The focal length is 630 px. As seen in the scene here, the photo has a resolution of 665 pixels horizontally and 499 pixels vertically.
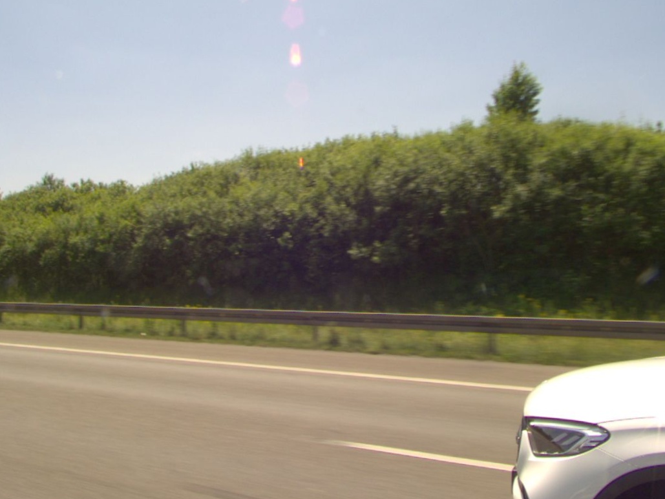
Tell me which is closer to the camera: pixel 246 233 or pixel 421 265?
pixel 421 265

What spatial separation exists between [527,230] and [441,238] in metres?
3.56

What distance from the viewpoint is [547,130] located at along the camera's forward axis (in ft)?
79.1

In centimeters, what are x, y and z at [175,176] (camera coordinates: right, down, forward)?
(-901, -403, 3615)

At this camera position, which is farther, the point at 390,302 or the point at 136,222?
the point at 136,222

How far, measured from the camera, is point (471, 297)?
867 inches

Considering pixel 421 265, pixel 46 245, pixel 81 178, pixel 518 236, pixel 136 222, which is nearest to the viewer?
pixel 518 236

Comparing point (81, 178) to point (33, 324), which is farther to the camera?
point (81, 178)

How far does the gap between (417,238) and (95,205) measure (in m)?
21.2

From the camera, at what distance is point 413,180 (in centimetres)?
2331

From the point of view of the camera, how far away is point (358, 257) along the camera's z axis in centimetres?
2328

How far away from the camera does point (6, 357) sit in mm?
11668

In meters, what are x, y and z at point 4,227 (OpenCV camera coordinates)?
(-18.77, -1.23, 35.41)

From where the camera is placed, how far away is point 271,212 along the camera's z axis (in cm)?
2550

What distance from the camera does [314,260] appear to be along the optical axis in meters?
25.4

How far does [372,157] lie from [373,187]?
3.09 m

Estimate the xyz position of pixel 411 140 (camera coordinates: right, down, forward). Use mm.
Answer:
(3434, -4573, 28172)

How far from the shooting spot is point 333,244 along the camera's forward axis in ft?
92.0

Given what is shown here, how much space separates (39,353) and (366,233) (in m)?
13.8

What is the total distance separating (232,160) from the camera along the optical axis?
1269 inches

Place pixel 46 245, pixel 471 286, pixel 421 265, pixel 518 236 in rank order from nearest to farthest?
pixel 518 236
pixel 471 286
pixel 421 265
pixel 46 245

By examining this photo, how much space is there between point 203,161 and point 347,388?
32798 millimetres

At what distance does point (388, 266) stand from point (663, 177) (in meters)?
10.5
